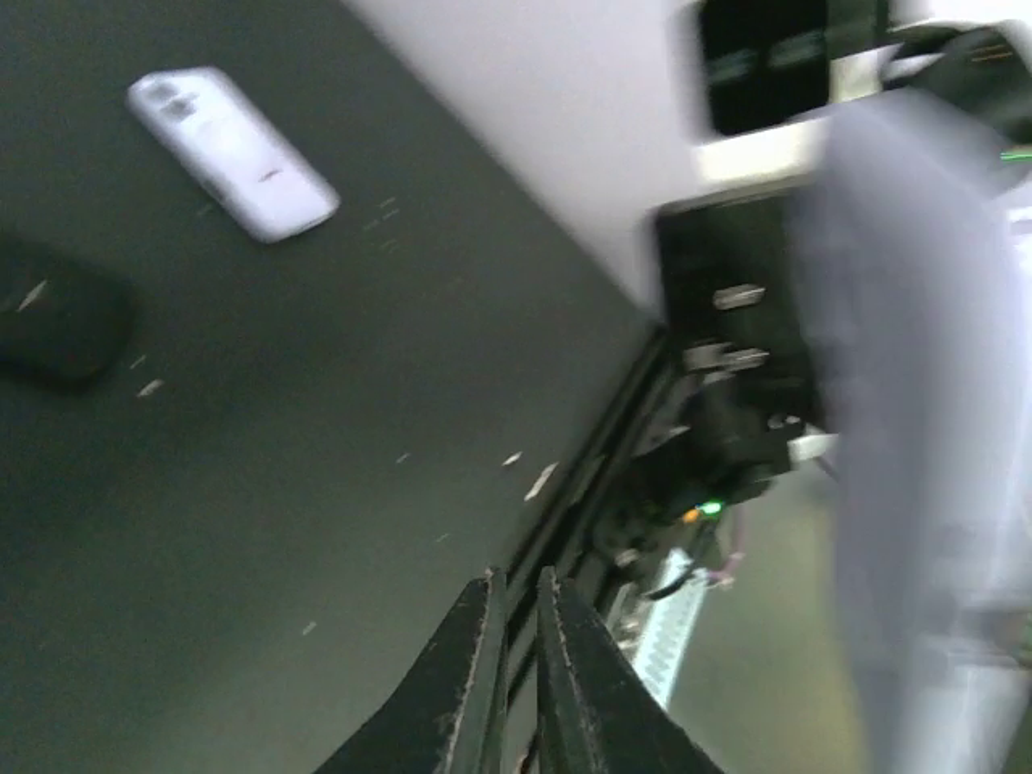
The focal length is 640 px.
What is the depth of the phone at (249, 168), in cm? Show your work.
Physical size ≈ 15.6 cm
Endpoints: (159, 73), (307, 229)
Size in the image = √((307 - 159)² + (229 - 73)²) = 215 px
Depth = focal length × physical size / size in the image = 640 × 15.6 / 215 = 46.4 cm
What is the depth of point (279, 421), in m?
0.392
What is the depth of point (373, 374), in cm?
45.5
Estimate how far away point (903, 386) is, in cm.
8.0
